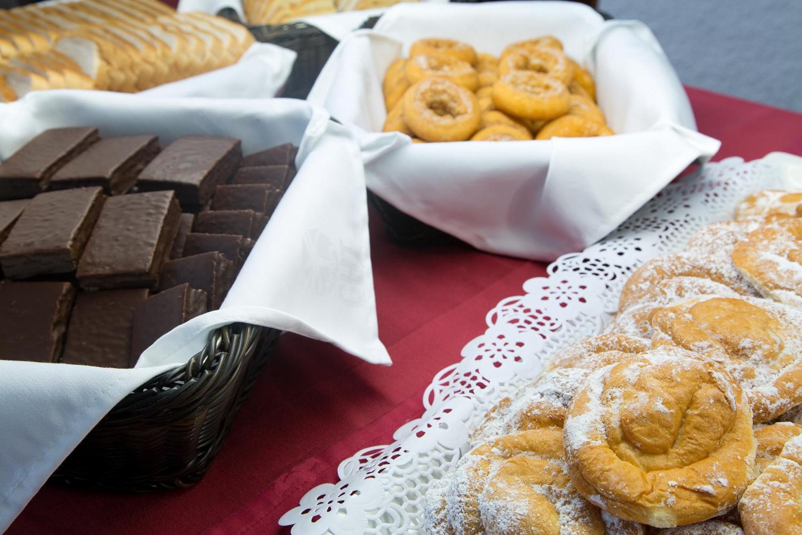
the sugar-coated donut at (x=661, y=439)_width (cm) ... 10.1
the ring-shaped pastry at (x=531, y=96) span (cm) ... 7.3
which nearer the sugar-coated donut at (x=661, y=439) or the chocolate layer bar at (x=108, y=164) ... sugar-coated donut
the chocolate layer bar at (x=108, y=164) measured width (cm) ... 4.7
